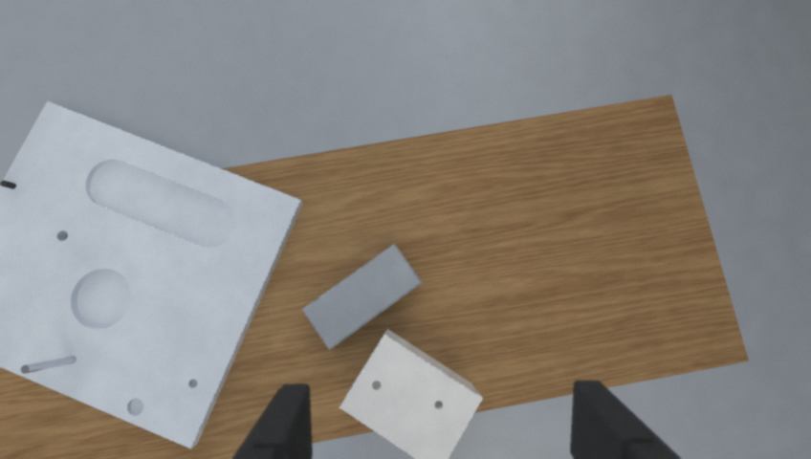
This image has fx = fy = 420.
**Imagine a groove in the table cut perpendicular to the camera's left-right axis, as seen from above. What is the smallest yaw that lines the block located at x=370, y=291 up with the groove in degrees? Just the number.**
52

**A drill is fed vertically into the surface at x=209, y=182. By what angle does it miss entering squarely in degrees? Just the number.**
0

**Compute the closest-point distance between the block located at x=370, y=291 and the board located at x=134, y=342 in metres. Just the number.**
0.036

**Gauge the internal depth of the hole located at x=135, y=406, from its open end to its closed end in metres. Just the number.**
0.004

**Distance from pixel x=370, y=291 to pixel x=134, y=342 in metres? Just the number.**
0.173

